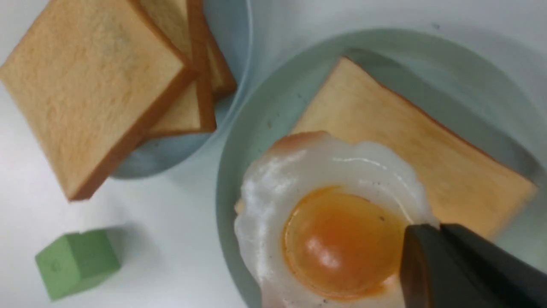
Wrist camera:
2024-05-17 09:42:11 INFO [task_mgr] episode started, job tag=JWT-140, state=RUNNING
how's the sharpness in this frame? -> a bit soft and blurry
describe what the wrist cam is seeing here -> A fried egg is over a slice of bread on a plate, with more bread on a second plate, a green block on the white surface and dark gripper fingers at the lower right.
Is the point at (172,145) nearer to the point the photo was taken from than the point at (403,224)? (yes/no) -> no
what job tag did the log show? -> JWT-140
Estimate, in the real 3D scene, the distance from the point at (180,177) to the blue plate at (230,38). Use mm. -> Best guess: 105 millimetres.
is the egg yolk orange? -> Yes, the yolk is orange.
